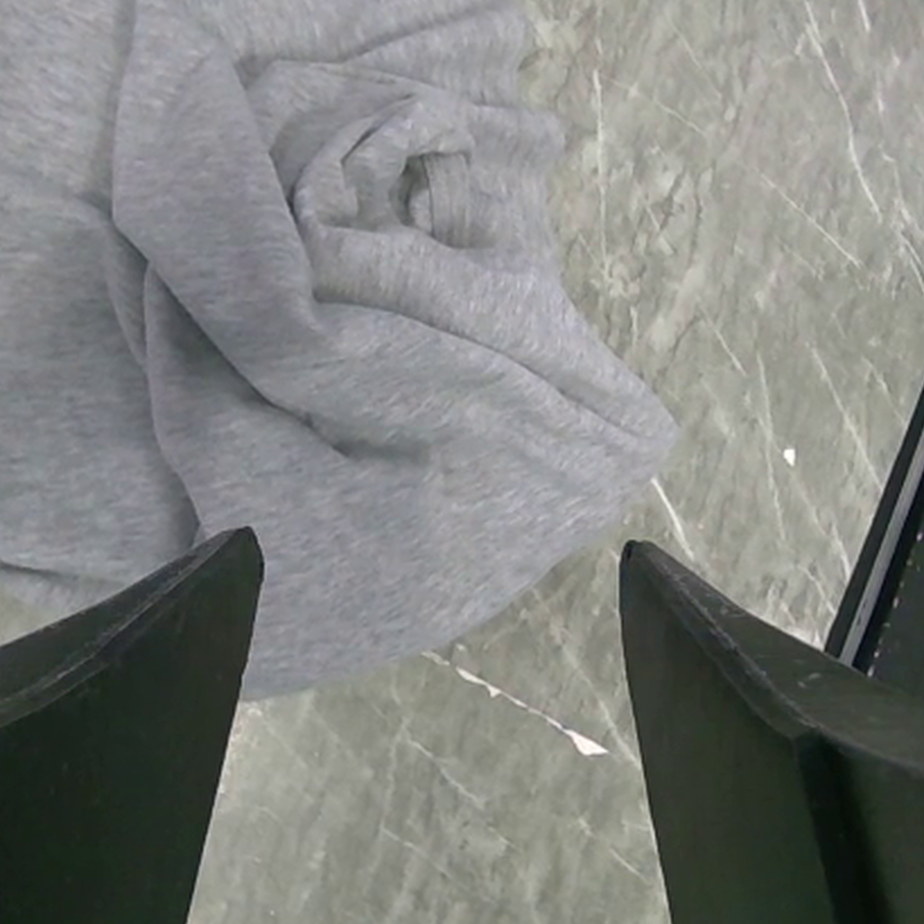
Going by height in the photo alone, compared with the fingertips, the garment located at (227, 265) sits higher.
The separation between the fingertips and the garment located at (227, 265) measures 0.14 metres.
